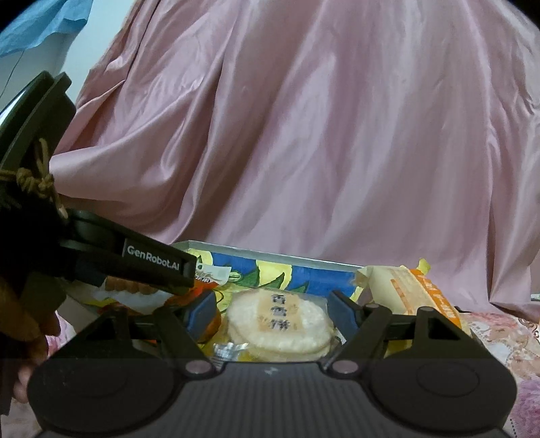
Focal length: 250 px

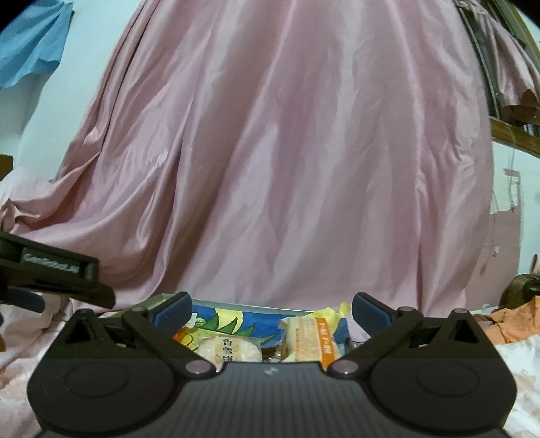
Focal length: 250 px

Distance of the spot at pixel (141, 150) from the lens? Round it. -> 0.48 metres
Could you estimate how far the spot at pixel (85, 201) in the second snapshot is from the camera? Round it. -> 0.45 metres
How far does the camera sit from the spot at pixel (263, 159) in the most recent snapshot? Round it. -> 0.54 metres
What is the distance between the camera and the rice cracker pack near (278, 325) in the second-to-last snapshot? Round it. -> 0.15 metres
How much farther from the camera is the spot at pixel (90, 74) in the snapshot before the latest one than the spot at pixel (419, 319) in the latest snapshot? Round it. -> 0.22 metres
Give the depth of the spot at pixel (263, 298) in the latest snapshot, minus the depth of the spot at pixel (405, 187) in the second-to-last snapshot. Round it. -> 0.15 metres
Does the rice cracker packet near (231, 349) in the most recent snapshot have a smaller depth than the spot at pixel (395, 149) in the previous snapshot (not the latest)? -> yes
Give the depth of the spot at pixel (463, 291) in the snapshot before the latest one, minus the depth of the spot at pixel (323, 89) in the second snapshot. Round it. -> -0.08 metres
